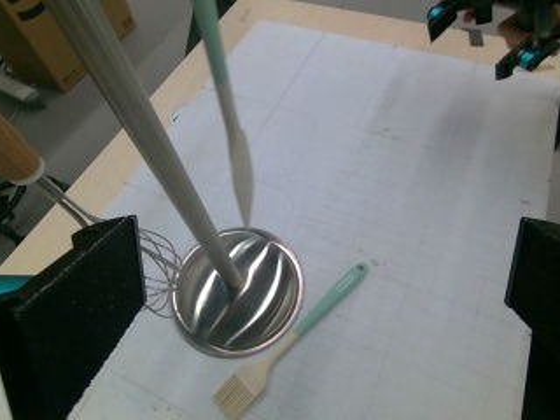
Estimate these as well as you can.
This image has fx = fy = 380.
Can you tell me which is farther away, pixel (256, 343) or pixel (214, 212)? pixel (214, 212)
Can you tell me which is farther away, the brush at (293, 338) or pixel (398, 219)? pixel (398, 219)
Can you tell me which is farther away, pixel (224, 39) or pixel (354, 335)? pixel (224, 39)
Can you tell me which is farther away, pixel (410, 175) or pixel (308, 307)? pixel (410, 175)
What's the length of the vector from pixel (398, 219) to the brush at (293, 338)? around 7.2 inches
